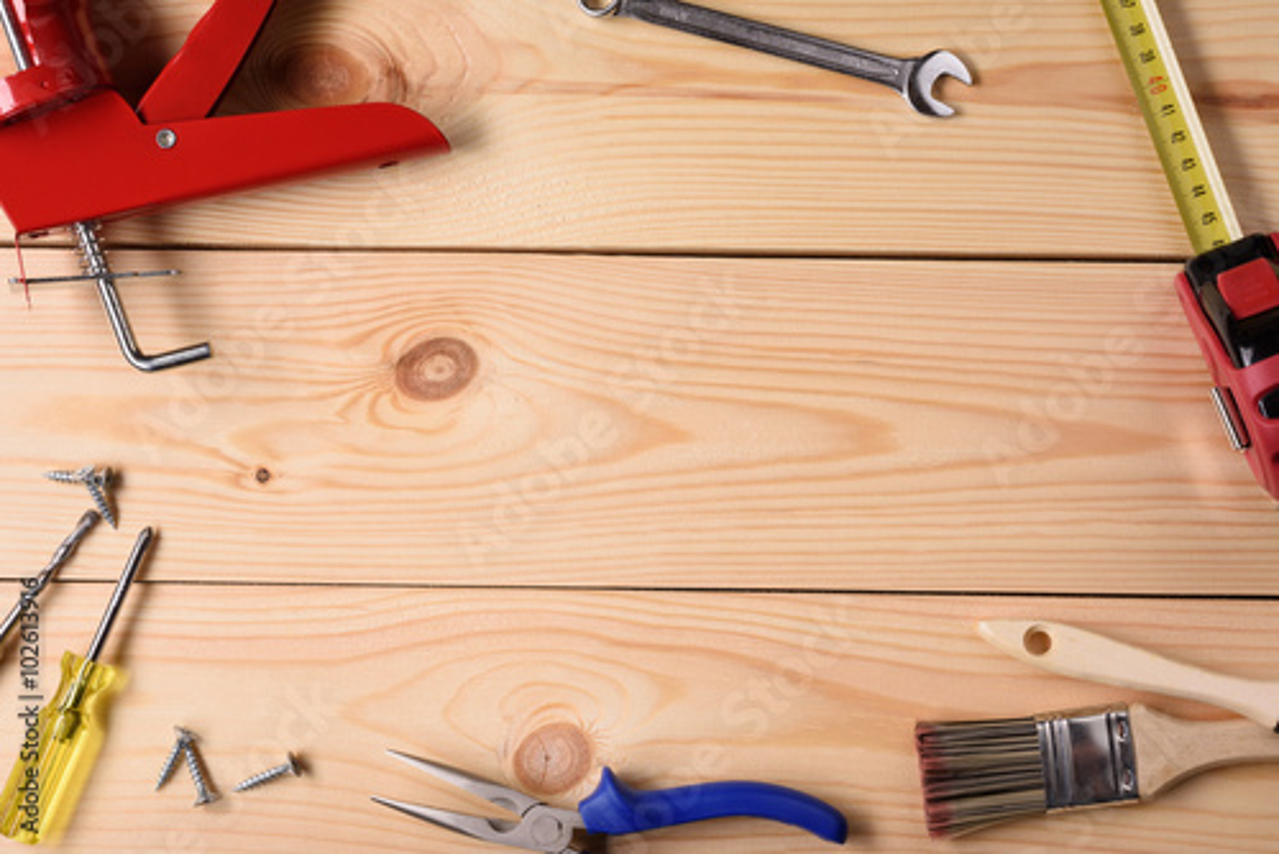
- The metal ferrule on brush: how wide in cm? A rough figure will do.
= 3
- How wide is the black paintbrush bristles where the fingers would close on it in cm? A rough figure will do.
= 4
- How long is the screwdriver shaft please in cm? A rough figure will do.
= 5
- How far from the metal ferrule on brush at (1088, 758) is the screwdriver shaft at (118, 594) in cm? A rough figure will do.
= 34
